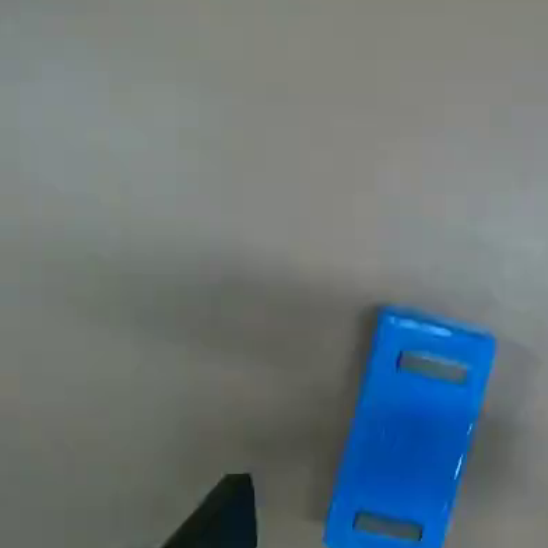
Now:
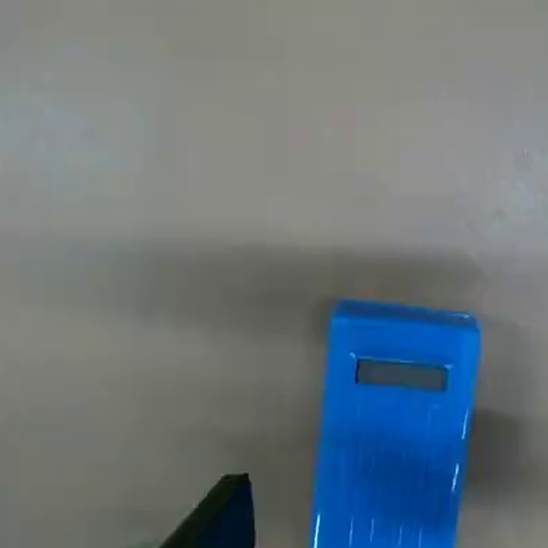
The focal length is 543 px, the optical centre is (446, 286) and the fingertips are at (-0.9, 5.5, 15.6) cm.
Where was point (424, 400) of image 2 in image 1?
[446, 391]
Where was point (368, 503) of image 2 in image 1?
[388, 469]
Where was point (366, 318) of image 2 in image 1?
[411, 319]
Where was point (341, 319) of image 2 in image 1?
[391, 318]
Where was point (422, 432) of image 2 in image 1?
[440, 417]
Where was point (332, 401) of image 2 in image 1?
[370, 384]
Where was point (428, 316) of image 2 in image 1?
[454, 327]
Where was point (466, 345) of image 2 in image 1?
[483, 353]
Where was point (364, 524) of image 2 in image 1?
[381, 486]
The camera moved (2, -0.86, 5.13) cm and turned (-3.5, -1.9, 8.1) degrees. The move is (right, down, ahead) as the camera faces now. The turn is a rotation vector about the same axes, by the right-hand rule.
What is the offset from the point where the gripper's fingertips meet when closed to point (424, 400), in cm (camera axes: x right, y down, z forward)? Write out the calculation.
Match in image 1: (446, 391)
Lens distortion: small
With the camera's turn undone = (446, 391) rotated by (3.5, 1.9, -8.1) degrees = (476, 355)
Disparity in x = 476 − 424 = 52 px
Pixels from centre = 476 − 446 = 30 px
Depth = (focal length × move right − pixels from centre × move ahead) / disparity = (543 × 2 − 30 × 5.13) / 52 = (1086 − 153.9) / 52 = 932.1 / 52 = 17.9 cm
Right of the camera = (x − centre x) × depth / focal length = (424 − 446) × 17.9 / 543 = -0.7 cm
Down from the camera = (y − centre y) × depth / focal length = (400 − 286) × 17.9 / 543 = 3.8 cm
Offset = (right, down, depth) − fingertips = (-0.7, 3.8, 17.9) − (-0.9, 5.5, 15.6) = (0.2, -1.7, 2.3) cm
Between the fingers? no
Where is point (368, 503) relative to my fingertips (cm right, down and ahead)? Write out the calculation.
Match in image 1: (388, 469)
Lens distortion: small
With the camera's turn undone = (388, 469) rotated by (3.5, 1.9, -8.1) degrees = (430, 437)
Disparity in y = 437 − 503 = -66 px
Pixels from centre = 437 − 286 = 151 px
Depth = (focal length × move down − pixels from centre × move ahead) / disparity = (543 × (-0.86) − 151 × 5.13) / (-66) = (-466.98 − 774.63) / (-66) = -1241.61 / (-66) = 18.8 cm
Right of the camera = (x − centre x) × depth / focal length = (368 − 446) × 18.8 / 543 = -2.7 cm
Down from the camera = (y − centre y) × depth / focal length = (503 − 286) × 18.8 / 543 = 7.5 cm
Offset = (right, down, depth) − fingertips = (-2.7, 7.5, 18.8) − (-0.9, 5.5, 15.6) = (-1.8, 2.0, 3.2) cm
Between the fingers? no
